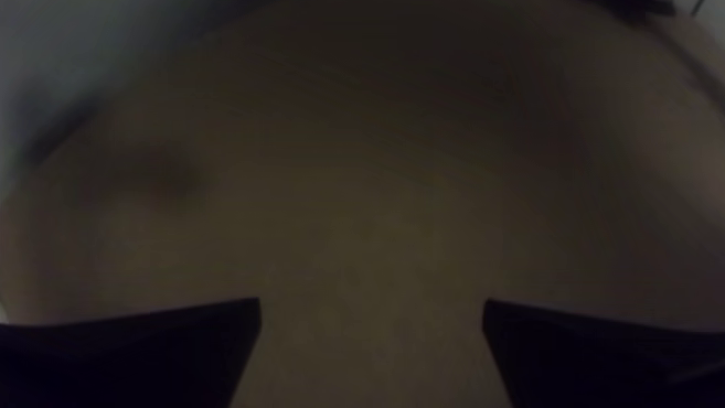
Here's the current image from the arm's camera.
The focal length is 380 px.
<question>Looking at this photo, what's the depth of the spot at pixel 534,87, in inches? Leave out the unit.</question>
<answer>15.0</answer>
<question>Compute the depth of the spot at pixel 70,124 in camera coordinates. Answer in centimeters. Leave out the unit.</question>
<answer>47.0</answer>
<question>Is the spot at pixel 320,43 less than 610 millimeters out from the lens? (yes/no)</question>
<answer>Yes.</answer>
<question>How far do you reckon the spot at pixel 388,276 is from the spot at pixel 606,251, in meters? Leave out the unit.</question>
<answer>0.200</answer>
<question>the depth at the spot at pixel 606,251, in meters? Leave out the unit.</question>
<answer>0.292</answer>
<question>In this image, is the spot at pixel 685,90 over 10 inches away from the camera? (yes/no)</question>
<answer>Yes.</answer>
